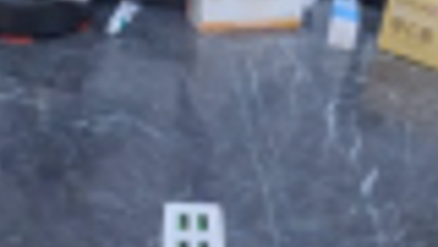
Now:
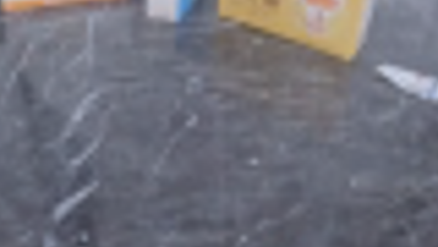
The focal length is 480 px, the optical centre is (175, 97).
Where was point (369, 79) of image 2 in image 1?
out of view
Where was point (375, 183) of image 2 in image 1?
out of view
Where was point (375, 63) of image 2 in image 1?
out of view
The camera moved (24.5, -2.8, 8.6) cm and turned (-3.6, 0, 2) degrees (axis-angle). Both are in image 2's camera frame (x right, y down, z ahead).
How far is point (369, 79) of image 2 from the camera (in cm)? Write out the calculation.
Same point in image 1: out of view, so can't triangulate
Depth by eye ≈ 47.4 cm
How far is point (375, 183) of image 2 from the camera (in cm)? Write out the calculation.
Same point in image 1: out of view, so can't triangulate
Depth by eye ≈ 34.5 cm
